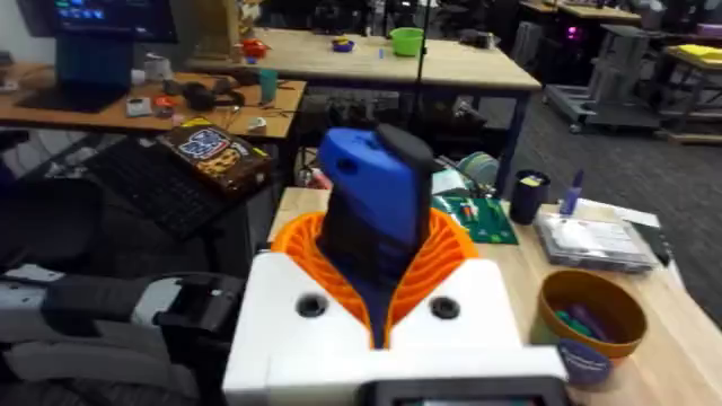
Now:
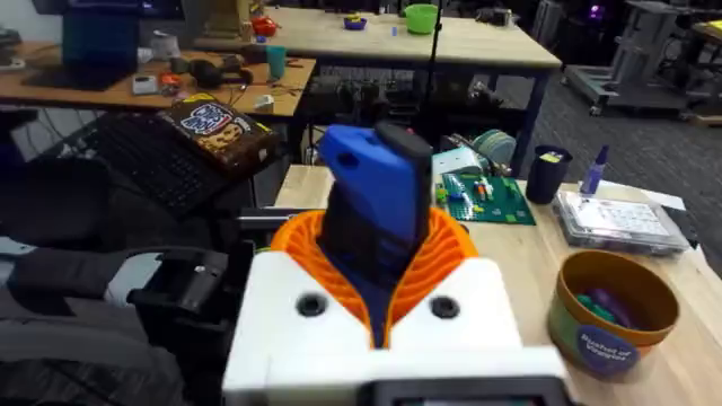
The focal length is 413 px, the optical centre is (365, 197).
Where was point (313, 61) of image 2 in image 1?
[303, 83]
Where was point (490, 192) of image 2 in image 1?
[475, 213]
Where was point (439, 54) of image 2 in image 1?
[424, 77]
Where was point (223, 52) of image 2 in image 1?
[215, 74]
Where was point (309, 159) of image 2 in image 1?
[303, 181]
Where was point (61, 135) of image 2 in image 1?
[49, 154]
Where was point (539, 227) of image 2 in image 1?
[522, 246]
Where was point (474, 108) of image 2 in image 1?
[459, 128]
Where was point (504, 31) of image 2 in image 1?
[486, 53]
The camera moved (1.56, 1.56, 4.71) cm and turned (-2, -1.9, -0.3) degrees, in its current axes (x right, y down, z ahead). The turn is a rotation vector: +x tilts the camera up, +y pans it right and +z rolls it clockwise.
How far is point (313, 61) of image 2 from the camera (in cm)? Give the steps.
In image 1: (303, 83)
Lens distortion: small
Without the rotation = (303, 83) rotated by (2, 1.9, 0.3) degrees = (317, 68)
Shift in y = 68 - 61 = 7 px, too small to triangulate
Estimated depth ~ 199.9 cm
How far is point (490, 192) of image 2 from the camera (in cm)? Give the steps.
In image 1: (475, 213)
Lens distortion: small
Without the rotation = (475, 213) rotated by (2, 1.9, 0.3) degrees = (490, 199)
Shift in y = 199 - 192 = 7 px, too small to triangulate
Estimated depth ~ 86.7 cm
